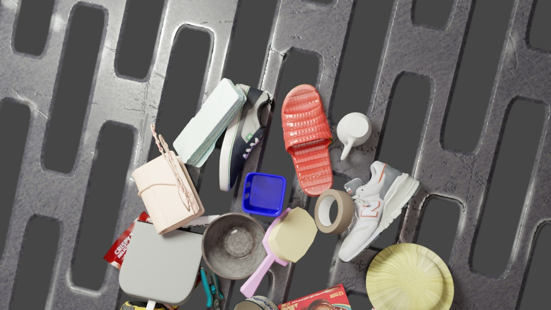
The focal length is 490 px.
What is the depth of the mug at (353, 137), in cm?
103.3
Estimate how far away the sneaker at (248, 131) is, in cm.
105.4
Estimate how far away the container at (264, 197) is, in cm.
103.8
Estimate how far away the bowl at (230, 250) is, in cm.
106.9
